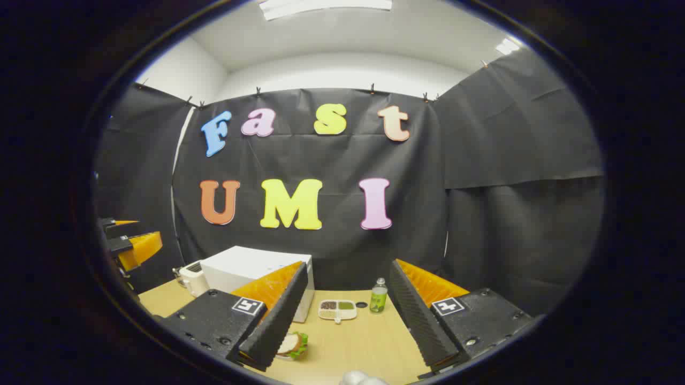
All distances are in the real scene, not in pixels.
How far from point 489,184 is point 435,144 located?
0.48 m

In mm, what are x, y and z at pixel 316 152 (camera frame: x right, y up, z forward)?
(-166, 295, 965)

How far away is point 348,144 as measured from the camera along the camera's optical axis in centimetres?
97.1

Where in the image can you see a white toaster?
(191, 277)

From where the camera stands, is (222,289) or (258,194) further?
(258,194)

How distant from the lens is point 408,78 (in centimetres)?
98.9

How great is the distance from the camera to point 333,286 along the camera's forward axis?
0.92m

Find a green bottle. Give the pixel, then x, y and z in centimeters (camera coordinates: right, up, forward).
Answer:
(378, 295), at (13.4, -44.1, 55.3)

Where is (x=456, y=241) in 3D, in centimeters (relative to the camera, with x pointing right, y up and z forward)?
(63.1, -28.8, 78.5)

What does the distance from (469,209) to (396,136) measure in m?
0.64

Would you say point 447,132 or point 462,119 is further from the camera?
point 447,132

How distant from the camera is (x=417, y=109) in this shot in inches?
37.83

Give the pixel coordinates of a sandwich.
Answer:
(292,345)

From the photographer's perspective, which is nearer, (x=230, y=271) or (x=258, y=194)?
(x=230, y=271)

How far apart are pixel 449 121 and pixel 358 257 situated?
3.606 ft

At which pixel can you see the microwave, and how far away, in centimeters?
(241, 267), 51.9 centimeters

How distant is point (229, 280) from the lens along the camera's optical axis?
453 mm

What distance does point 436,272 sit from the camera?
2.943ft

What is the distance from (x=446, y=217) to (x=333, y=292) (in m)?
0.81

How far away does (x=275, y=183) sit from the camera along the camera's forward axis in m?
0.94

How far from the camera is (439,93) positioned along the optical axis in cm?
98.0
